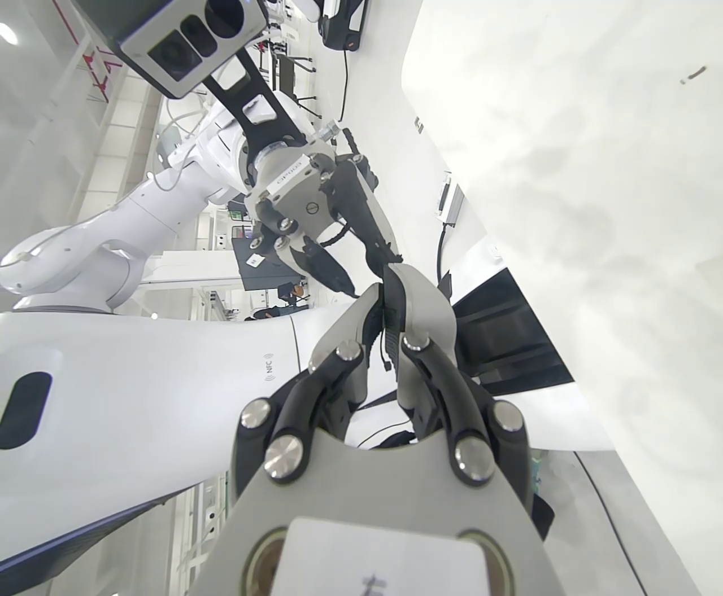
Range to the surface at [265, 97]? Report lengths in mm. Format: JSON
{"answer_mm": 181}

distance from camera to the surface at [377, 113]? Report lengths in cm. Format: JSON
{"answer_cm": 217.4}

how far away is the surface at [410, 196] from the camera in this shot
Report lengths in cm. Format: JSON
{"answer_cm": 176.7}

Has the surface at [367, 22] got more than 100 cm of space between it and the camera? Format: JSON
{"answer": true}

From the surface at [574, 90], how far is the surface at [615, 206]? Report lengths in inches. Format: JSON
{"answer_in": 5.0}

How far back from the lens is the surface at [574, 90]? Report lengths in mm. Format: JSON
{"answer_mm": 253}

